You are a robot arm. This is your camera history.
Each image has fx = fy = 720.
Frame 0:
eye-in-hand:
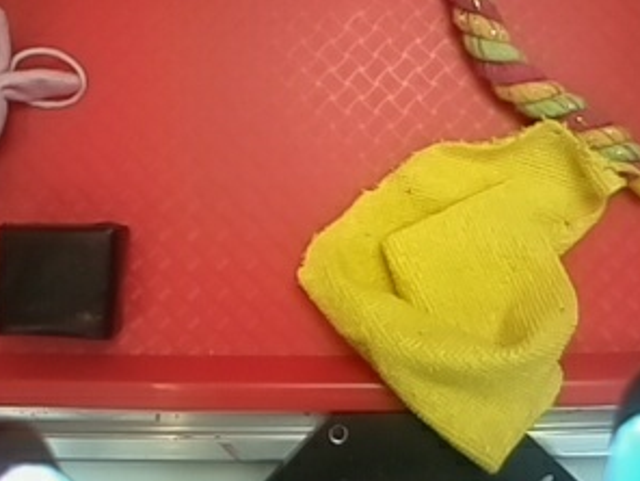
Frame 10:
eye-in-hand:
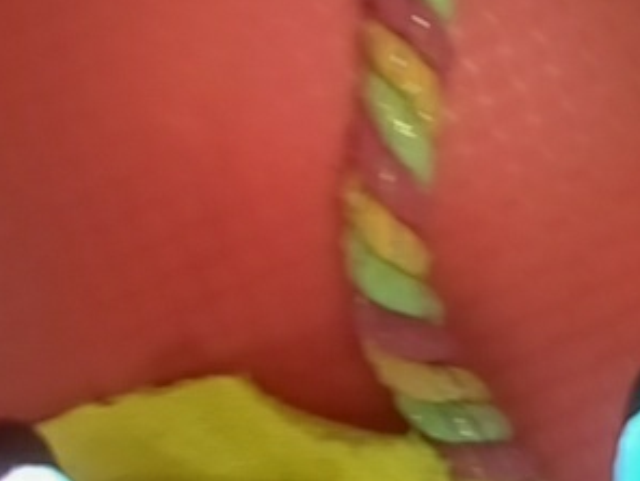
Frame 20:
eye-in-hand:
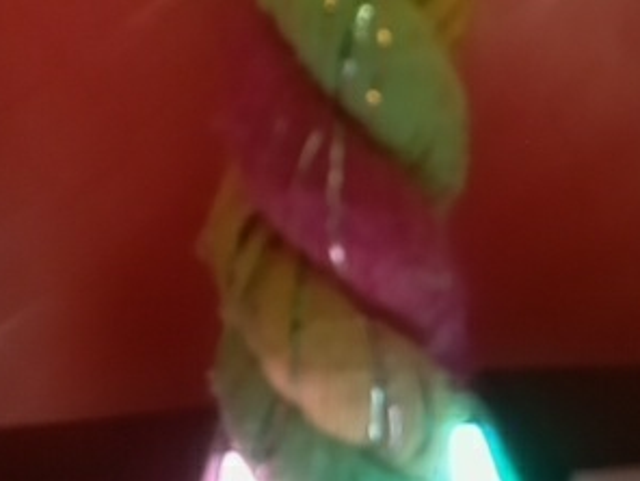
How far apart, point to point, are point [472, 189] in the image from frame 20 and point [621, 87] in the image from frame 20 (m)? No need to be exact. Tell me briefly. It's about 0.02m.
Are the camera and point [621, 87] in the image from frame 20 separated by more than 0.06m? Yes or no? yes
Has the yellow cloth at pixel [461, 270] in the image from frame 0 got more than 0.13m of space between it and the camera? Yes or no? yes
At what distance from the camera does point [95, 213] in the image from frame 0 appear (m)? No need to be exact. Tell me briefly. That's 0.29m.
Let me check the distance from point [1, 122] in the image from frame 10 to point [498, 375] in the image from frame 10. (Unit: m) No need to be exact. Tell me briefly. Straight line: 0.13m.
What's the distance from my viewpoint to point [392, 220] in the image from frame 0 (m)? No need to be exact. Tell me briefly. Maybe 0.28m.
